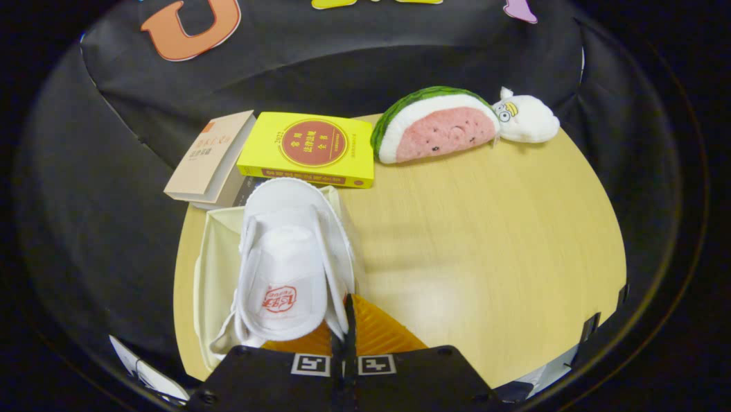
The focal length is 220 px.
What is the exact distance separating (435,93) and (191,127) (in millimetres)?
753

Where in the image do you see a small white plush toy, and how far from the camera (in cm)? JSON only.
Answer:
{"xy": [526, 118], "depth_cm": 38.7}

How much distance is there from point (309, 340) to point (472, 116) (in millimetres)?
477

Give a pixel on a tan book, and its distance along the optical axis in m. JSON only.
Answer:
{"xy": [208, 156], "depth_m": 0.389}

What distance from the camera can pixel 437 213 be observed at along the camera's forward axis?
40.7cm

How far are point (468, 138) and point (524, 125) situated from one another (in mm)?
182

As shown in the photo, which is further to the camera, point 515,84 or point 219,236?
point 515,84

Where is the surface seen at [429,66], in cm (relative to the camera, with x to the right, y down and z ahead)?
(20.7, -48.2, 53.0)

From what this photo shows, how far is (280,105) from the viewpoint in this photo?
0.578 metres

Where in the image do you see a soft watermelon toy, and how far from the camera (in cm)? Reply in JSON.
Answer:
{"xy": [436, 125], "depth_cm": 38.1}

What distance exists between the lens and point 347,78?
542 millimetres

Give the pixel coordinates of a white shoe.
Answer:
[291,263]

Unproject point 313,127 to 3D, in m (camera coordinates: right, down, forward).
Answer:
(-0.108, -0.189, 0.438)

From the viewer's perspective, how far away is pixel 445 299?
0.318 metres

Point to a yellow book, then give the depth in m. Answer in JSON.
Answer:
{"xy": [308, 149], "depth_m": 0.410}

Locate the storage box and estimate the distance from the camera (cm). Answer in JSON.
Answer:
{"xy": [215, 270], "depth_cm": 23.5}

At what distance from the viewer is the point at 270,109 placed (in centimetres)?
58.4

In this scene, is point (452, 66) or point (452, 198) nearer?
point (452, 198)

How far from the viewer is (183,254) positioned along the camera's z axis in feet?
1.366

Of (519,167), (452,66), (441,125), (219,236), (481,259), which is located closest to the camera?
(219,236)

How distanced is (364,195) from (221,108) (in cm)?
55.5

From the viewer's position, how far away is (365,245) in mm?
392

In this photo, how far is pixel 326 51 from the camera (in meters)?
0.454
